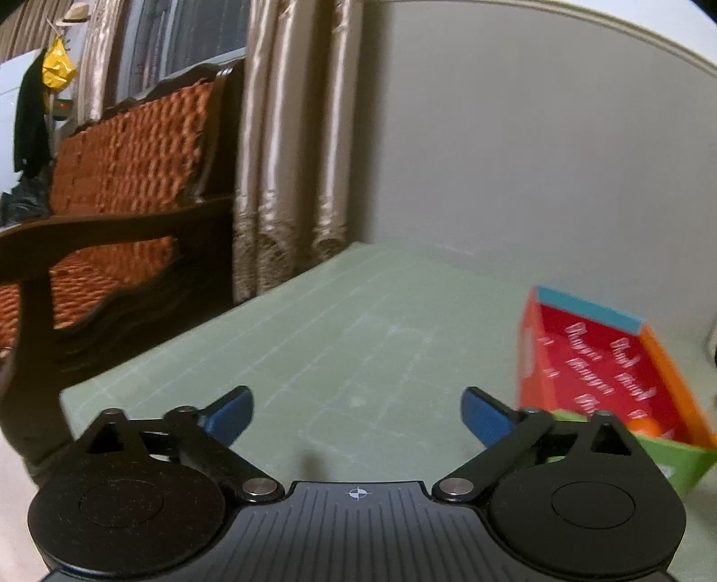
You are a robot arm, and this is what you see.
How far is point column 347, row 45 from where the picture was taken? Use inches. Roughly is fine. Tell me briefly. Point column 347, row 45 appears at a camera distance of 18 inches.
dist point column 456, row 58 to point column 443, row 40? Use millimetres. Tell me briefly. The distance of point column 456, row 58 from point column 443, row 40 is about 47 millimetres.
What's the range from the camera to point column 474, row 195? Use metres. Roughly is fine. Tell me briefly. The camera sees point column 474, row 195 at a depth of 0.54 metres.
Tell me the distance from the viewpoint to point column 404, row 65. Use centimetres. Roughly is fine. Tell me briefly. Along the camera's viewing axis, point column 404, row 65 is 49 centimetres out.
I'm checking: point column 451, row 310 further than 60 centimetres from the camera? nope
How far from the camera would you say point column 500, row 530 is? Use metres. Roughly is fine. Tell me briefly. Along the camera's viewing axis, point column 500, row 530 is 0.05 metres out.
